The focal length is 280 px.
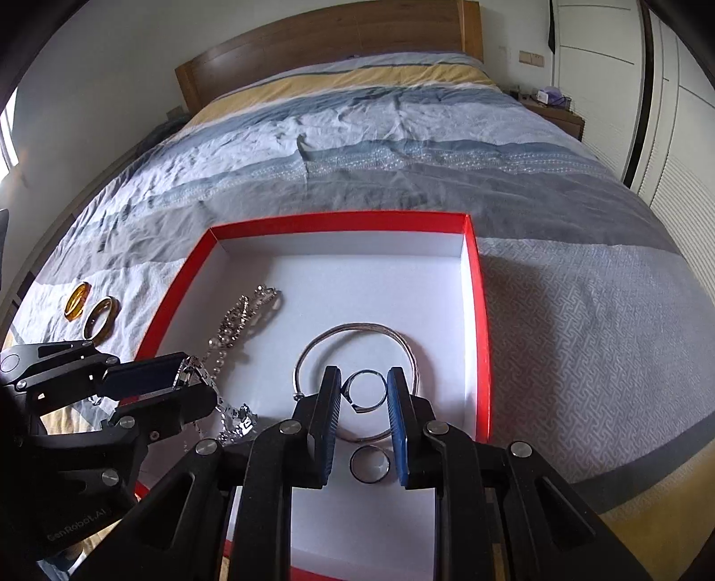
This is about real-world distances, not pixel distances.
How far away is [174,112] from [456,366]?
91.41 inches

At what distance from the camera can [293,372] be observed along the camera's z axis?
15.3cm

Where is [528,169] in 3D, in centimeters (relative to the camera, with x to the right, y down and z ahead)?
(21.3, -17.4, 27.8)

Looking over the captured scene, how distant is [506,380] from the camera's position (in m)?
0.130

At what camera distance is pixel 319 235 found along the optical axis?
0.629 ft

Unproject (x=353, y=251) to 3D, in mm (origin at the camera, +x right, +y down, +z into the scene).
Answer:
(-7, -38, 197)

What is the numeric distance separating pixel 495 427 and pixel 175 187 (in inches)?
25.41

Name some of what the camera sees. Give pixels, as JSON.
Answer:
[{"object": "small ring", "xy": [357, 407]}, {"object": "silver bangle", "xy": [357, 327]}, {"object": "amber bangle", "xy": [77, 299]}]

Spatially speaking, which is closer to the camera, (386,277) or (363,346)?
(363,346)

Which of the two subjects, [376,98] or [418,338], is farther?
[376,98]

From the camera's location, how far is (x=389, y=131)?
0.401 metres

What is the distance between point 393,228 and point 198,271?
0.155 metres

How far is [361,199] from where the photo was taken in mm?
254

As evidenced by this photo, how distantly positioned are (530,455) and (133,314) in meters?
0.333

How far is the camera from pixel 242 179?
0.363 metres

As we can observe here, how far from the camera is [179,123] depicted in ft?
4.075

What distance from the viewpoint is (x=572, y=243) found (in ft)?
0.606

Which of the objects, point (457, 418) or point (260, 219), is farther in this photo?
point (260, 219)
